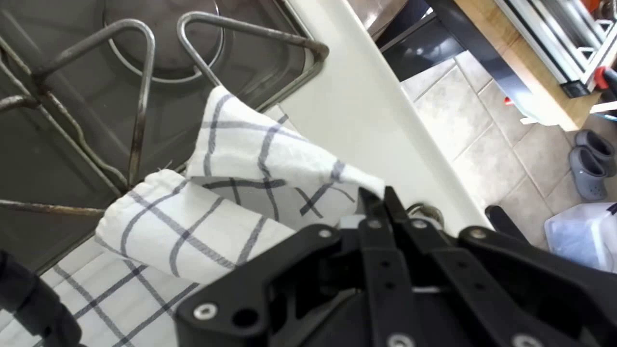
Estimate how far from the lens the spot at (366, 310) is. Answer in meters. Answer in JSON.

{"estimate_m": 0.081}

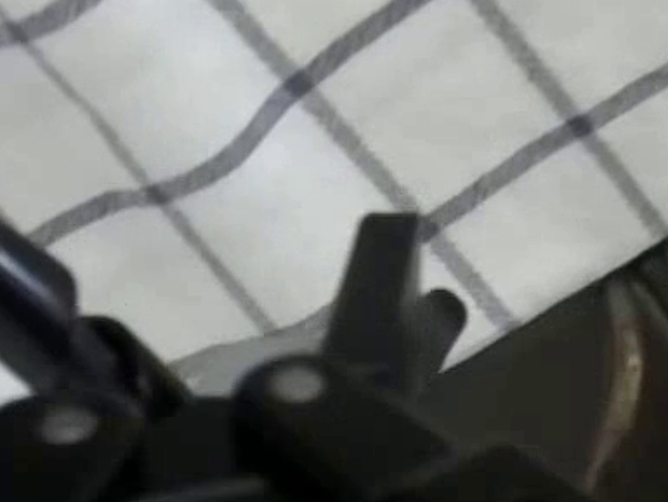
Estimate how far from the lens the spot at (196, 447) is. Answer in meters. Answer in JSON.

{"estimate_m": 0.119}

